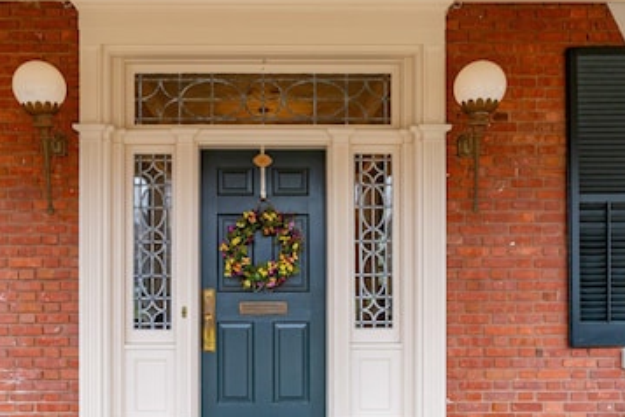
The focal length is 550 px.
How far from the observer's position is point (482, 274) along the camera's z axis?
382 cm

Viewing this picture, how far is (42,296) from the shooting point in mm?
3575

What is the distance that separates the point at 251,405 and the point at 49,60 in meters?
2.75

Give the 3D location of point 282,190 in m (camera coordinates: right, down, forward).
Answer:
(-0.22, -0.12, 3.99)

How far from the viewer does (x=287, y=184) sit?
3994 mm

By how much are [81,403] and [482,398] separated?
2.69m

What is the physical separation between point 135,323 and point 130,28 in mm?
1971

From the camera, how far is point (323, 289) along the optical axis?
3.91 meters

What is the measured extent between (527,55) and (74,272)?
3.41 m

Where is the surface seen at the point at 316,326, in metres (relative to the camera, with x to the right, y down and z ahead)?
(0.02, 0.85, 3.89)

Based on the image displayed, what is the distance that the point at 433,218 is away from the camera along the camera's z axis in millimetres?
3767

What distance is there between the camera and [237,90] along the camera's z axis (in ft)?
12.9

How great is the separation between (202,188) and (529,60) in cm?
242

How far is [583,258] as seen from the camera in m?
3.83

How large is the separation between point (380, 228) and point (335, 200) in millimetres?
374

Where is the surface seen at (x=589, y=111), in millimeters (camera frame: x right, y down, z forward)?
(1845, -634, 3936)

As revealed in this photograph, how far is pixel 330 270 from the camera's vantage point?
381 cm

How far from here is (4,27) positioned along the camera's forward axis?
3768mm
